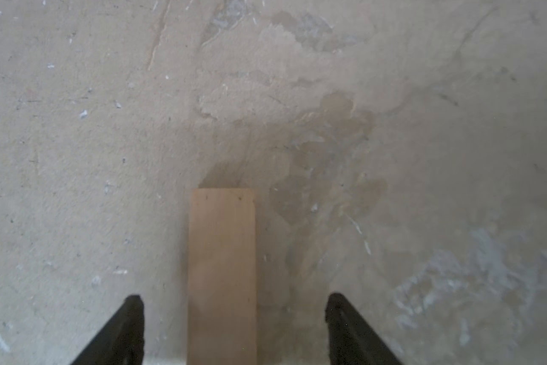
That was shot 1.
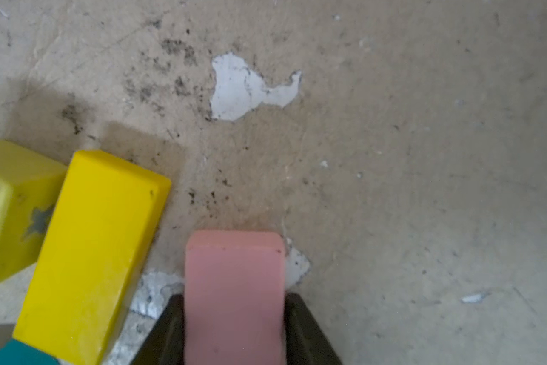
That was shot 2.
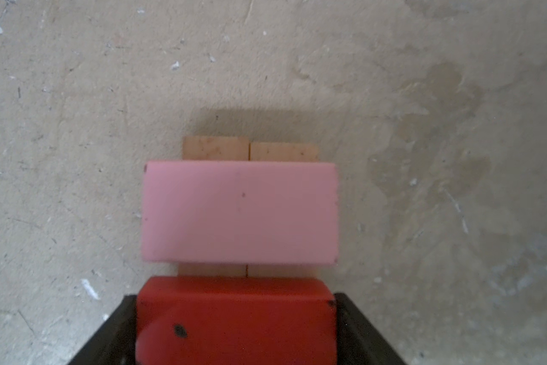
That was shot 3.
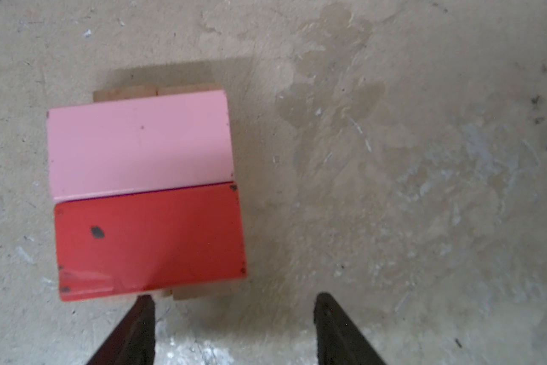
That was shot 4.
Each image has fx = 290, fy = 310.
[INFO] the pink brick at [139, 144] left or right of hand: Left.
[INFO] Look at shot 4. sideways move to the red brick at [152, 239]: Left: 2.5 cm.
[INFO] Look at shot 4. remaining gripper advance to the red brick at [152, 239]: 0.8 cm.
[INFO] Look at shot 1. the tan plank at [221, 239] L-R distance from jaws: Left: 0.3 cm.
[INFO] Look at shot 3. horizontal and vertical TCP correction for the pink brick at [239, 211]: Right: 0.3 cm; up: 3.2 cm.
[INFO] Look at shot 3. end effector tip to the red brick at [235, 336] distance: 1.1 cm.
